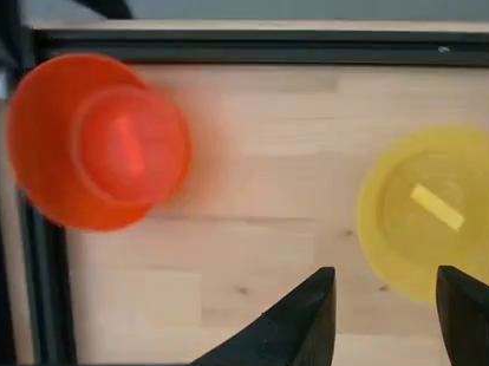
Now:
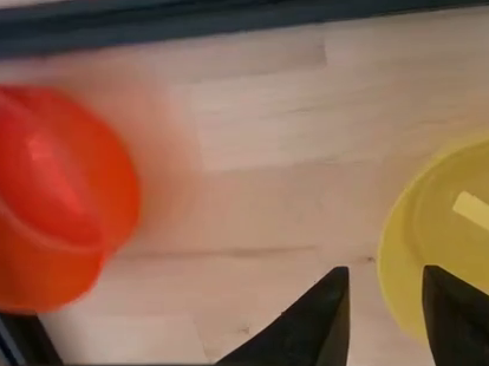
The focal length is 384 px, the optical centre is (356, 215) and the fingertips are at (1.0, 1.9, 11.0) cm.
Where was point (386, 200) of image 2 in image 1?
[364, 186]
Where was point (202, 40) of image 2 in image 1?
[262, 67]
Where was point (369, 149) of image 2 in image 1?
[356, 149]
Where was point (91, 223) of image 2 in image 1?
[142, 185]
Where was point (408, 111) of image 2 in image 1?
[384, 125]
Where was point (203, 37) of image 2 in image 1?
[263, 65]
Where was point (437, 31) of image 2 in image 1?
[407, 79]
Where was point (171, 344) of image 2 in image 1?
[175, 299]
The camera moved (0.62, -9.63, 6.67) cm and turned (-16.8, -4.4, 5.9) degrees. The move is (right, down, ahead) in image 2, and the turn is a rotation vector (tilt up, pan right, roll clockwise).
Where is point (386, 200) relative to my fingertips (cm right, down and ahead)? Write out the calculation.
In image 1: (364, 186)
Lens distortion: small
Corrected for the turn = (364, 186) rotated by (16.8, 4.4, -5.9) degrees = (386, 64)
Disparity in y = 64 - 200 = -136 px
Pixels from centre = 64 - 215 = -151 px
Depth = (focal length · move down - pixels from centre · move ahead) / disparity = (384 · (-9.63) - (-151) · 6.67) / (-136) = (-3697.92 - (-1007.17)) / (-136) = -2690.75 / (-136) = 19.8 cm
Right of the camera = (x - centre x) · depth / focal length = (386 - 356) · 19.8 / 384 = 1.5 cm
Down from the camera = (y - centre y) · depth / focal length = (200 - 215) · 19.8 / 384 = -0.8 cm
Offset = (right, down, depth) - fingertips = (1.5, -0.8, 19.8) - (1.0, 1.9, 11.0) = (0.5, -2.7, 8.8) cm
Would the fingertips close on that exact spot? no
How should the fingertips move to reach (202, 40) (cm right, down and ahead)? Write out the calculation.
In image 1: (262, 67)
Lens distortion: small
Corrected for the turn = (262, 67) rotated by (16.8, 4.4, -5.9) degrees = (256, -67)
Disparity in y = -67 - 40 = -107 px
Pixels from centre = -67 - 215 = -282 px
Depth = (focal length · move down - pixels from centre · move ahead) / disparity = (384 · (-9.63) - (-282) · 6.67) / (-107) = (-3697.92 - (-1880.94)) / (-107) = -1816.98 / (-107) = 17.0 cm
Right of the camera = (x - centre x) · depth / focal length = (202 - 356) · 17.0 / 384 = -6.8 cm
Down from the camera = (y - centre y) · depth / focal length = (40 - 215) · 17.0 / 384 = -7.7 cm
Offset = (right, down, depth) - fingertips = (-6.8, -7.7, 17.0) - (1.0, 1.9, 11.0) = (-7.8, -9.6, 6.0) cm
Would the fingertips close on that exact spot? no
